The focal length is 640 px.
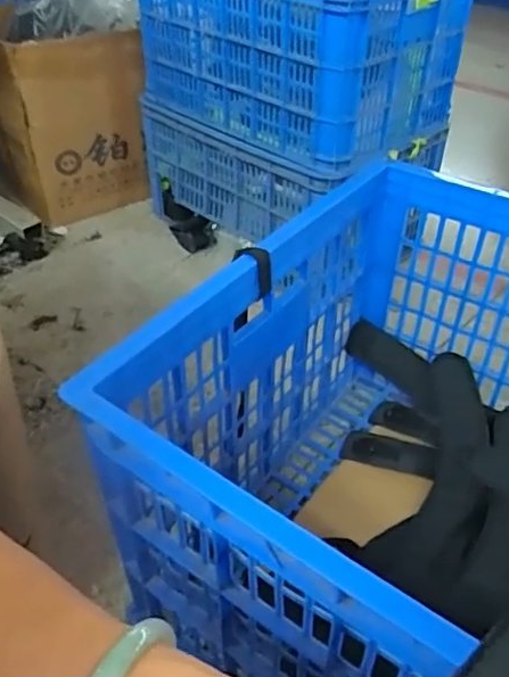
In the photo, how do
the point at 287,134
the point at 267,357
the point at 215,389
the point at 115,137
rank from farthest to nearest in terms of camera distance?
the point at 115,137, the point at 287,134, the point at 267,357, the point at 215,389

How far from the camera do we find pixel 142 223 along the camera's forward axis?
5.156 feet

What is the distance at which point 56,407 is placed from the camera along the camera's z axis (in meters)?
1.11

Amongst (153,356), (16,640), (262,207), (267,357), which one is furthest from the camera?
(262,207)

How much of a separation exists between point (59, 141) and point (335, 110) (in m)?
0.71

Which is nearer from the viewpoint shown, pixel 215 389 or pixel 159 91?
pixel 215 389

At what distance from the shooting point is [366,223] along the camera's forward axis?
3.056 ft

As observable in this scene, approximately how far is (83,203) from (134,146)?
188mm

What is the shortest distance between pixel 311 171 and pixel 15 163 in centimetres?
77.3

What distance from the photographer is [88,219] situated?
1.59 meters

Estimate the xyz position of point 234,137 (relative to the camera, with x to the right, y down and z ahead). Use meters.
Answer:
(-0.041, -0.406, 1.276)

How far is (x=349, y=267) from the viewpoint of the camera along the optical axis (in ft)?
3.14

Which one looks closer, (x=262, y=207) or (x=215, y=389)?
(x=215, y=389)

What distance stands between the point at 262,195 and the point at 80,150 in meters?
0.49

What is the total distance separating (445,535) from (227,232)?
782 mm

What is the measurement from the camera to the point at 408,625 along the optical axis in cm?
41.8

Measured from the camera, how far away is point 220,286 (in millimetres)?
706

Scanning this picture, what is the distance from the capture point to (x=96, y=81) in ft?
4.68

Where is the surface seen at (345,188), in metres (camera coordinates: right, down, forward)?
(0.126, -0.208, 0.878)

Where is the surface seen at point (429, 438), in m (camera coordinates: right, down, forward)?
(0.276, 0.157, 1.004)

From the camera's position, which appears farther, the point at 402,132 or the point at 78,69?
the point at 78,69

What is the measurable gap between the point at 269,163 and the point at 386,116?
0.771 ft

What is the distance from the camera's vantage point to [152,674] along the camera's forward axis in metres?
0.27
